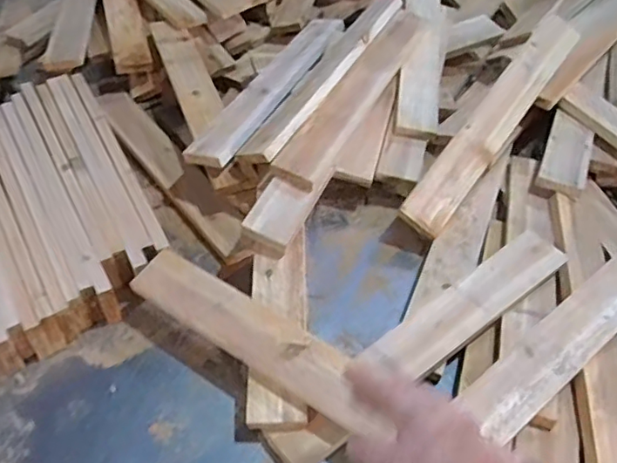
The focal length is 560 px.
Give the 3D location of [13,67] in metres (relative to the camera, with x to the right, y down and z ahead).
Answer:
(-0.631, -0.350, 1.193)

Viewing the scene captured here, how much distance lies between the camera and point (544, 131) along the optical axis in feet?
3.495

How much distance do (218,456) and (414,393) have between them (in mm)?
255

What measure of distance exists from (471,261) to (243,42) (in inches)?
29.52

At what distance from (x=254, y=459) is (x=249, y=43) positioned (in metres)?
0.947

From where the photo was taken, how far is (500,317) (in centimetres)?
76.2

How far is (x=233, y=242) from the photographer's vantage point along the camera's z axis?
853 mm

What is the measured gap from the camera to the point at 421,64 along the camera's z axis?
1063 mm

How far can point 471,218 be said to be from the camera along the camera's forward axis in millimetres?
913

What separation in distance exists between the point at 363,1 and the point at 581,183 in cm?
77.4

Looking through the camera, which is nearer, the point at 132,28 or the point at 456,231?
the point at 456,231

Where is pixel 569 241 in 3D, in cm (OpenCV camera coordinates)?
(39.1, 1.6, 84.9)

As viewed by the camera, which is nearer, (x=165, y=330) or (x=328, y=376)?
(x=328, y=376)

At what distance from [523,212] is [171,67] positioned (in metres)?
0.696

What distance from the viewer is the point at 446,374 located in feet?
2.442

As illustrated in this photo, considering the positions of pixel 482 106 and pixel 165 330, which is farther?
pixel 482 106

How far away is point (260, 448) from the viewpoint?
64.9 centimetres

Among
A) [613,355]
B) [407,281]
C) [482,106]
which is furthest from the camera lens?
[482,106]

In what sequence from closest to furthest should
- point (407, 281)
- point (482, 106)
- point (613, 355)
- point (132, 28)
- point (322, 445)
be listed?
1. point (322, 445)
2. point (613, 355)
3. point (407, 281)
4. point (482, 106)
5. point (132, 28)

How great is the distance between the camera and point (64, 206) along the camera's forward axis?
0.825 metres

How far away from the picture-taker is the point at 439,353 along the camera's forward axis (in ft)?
2.302

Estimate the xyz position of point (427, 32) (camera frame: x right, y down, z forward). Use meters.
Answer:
(0.239, -0.399, 1.133)

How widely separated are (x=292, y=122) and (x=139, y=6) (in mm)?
617
